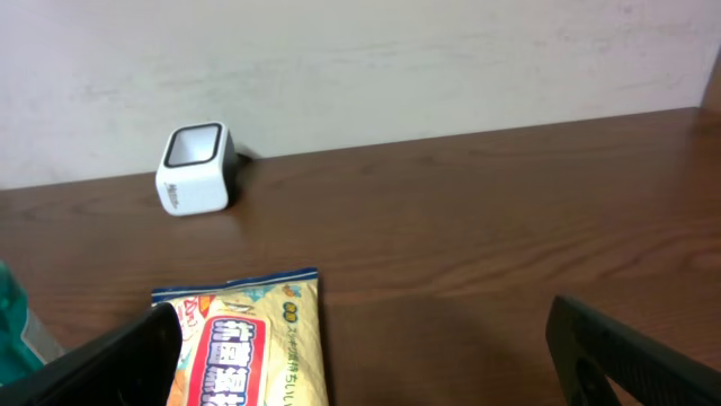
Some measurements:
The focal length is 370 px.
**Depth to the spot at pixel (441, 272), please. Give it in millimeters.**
Around 343mm.

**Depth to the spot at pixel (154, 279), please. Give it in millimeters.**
Around 389mm.

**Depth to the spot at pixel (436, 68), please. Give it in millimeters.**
Around 553mm.

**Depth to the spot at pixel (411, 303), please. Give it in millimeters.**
Around 316mm.

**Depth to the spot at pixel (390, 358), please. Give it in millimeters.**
Around 273mm.

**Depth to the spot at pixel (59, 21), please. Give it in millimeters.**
Around 508mm.

